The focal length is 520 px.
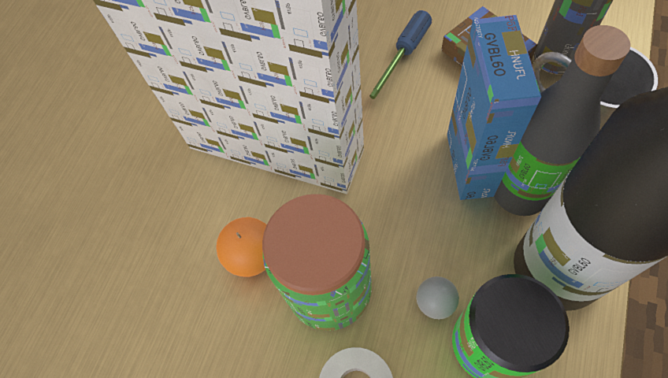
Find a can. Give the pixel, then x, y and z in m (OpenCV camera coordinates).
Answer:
[510, 328], at (0.133, 0.105, 0.387)

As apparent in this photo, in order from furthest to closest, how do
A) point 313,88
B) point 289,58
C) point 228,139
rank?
point 228,139, point 313,88, point 289,58

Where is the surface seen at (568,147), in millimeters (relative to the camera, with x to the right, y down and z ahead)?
(188, -33, 414)

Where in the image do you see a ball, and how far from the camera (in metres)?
(437, 298), 0.471 metres

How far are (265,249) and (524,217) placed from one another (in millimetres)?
292

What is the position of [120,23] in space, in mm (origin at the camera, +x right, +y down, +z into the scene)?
(-173, -134, 417)

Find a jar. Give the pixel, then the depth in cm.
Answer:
[319, 261], 38.4 cm

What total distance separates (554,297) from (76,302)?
0.462 m

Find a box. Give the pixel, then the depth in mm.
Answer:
(491, 105), 398 mm

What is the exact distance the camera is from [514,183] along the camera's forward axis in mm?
495

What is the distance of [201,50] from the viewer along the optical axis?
41.0 centimetres

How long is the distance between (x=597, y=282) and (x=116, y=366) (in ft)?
1.456

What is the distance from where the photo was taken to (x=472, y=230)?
53.8 cm

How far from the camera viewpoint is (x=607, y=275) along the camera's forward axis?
388 mm

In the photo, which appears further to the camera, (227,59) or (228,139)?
(228,139)

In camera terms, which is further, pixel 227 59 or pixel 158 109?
pixel 158 109

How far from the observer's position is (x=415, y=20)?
63.4 cm

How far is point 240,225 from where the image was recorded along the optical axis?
502mm

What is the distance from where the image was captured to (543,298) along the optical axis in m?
0.395

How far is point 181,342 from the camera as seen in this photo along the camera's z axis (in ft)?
1.676

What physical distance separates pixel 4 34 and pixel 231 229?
1.594 ft
